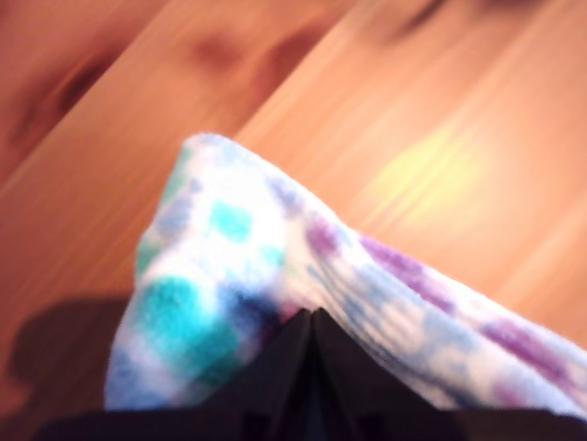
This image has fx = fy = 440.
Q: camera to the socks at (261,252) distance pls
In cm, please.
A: 12.7 cm from the camera.
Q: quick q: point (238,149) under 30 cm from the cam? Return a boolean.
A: true
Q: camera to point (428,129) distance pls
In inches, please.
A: About 5.4 in from the camera.
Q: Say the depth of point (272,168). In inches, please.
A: I'd estimate 5.4 in.
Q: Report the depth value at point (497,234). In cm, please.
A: 13.4 cm, roughly.
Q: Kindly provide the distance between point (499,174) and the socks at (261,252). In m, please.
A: My estimate is 0.076 m.
